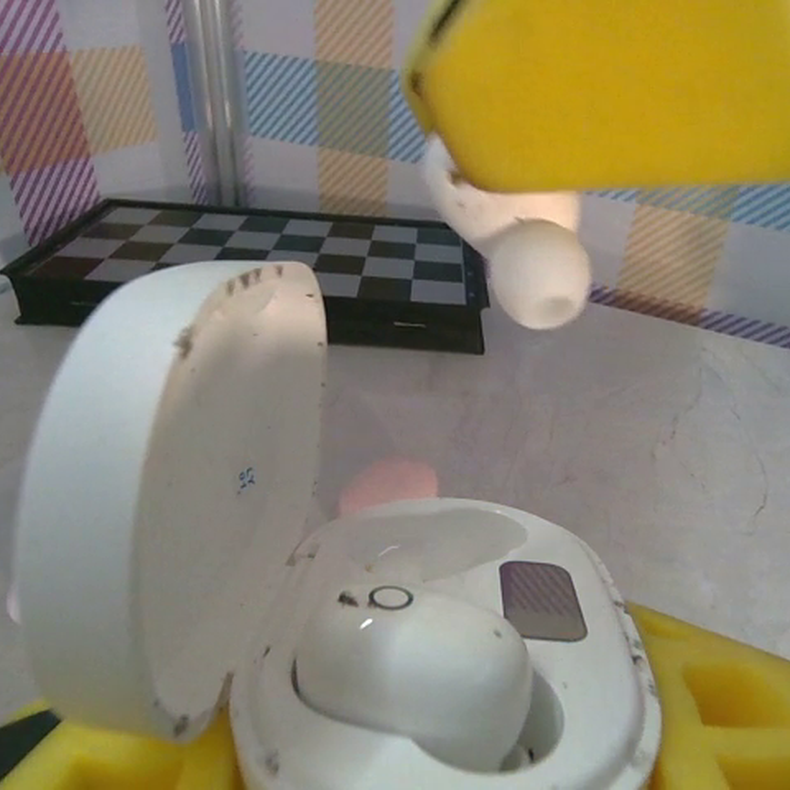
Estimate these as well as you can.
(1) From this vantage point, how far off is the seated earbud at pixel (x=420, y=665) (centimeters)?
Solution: about 5.2 centimeters
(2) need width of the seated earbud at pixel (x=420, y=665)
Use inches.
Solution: about 0.5 inches
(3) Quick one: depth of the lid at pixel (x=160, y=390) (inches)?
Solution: about 1.6 inches
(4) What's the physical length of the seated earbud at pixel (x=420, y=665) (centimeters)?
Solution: about 2.0 centimeters
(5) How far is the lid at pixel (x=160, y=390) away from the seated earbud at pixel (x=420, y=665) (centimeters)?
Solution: about 3.0 centimeters
